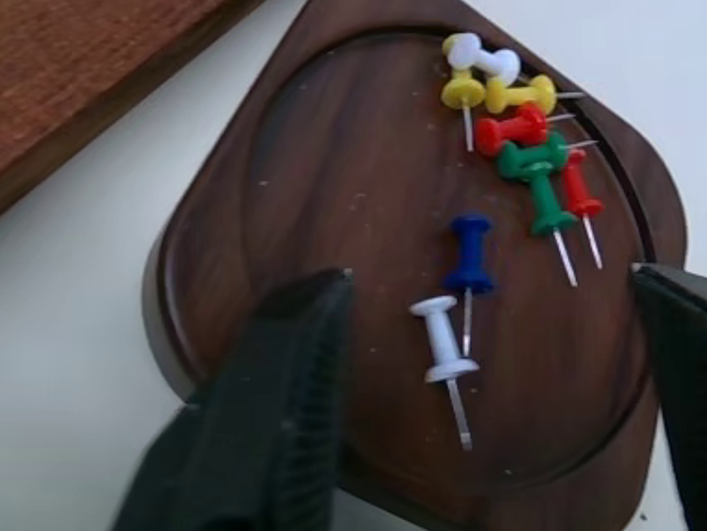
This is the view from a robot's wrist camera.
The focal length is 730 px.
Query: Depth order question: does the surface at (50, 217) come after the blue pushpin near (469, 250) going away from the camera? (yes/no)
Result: No
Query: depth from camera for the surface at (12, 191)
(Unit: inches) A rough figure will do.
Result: 4 inches from the camera.
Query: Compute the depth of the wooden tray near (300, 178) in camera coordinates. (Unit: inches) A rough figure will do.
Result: Estimated at 5 inches.
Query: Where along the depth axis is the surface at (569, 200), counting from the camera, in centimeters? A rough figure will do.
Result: Its depth is about 16 centimeters.
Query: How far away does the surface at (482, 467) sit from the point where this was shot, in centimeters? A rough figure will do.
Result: 13 centimeters or so.
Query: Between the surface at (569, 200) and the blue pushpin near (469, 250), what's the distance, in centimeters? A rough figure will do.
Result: Around 3 centimeters, point to point.
